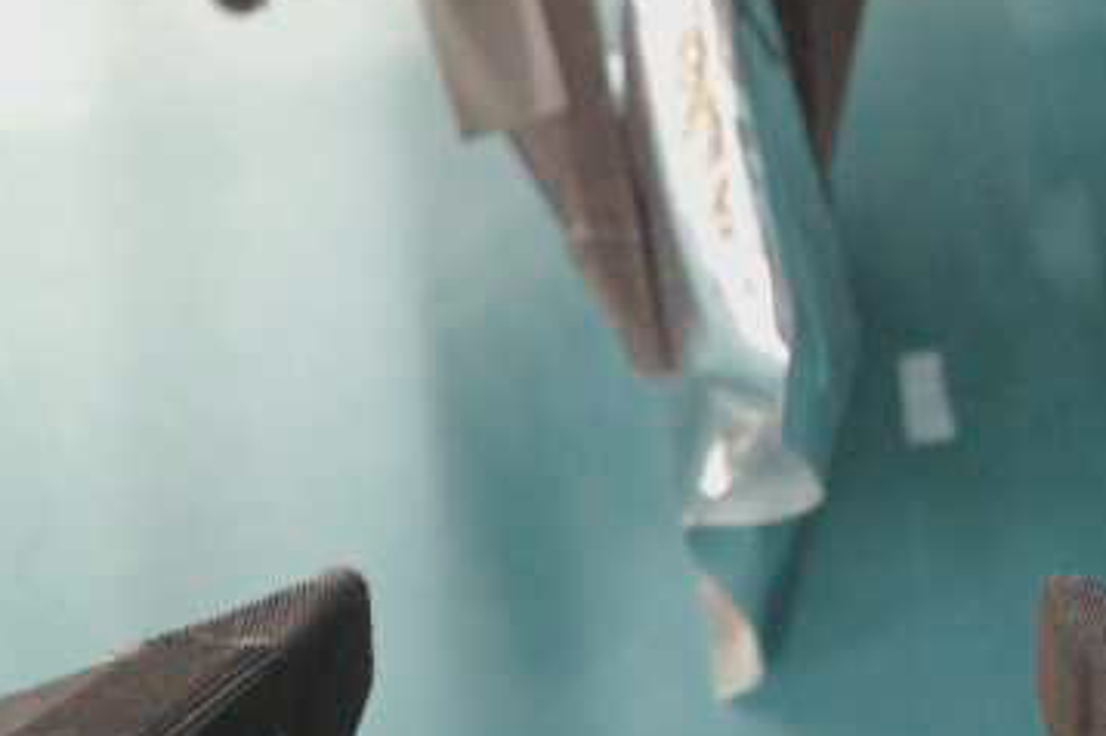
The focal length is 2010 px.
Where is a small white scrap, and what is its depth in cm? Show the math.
Pixel: (922, 369)
Edges: (918, 350), (932, 445)
Span in pixels = √((932 − 918)² + (445 − 350)²) = 96 px
Real span ≈ 2.0 cm
Distance = focal length × real span ÷ span in pixels = 2010 × 2.0 ÷ 96 = 41.9 cm
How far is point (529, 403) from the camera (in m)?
0.40
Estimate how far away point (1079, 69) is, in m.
0.42
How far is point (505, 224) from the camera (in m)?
0.41
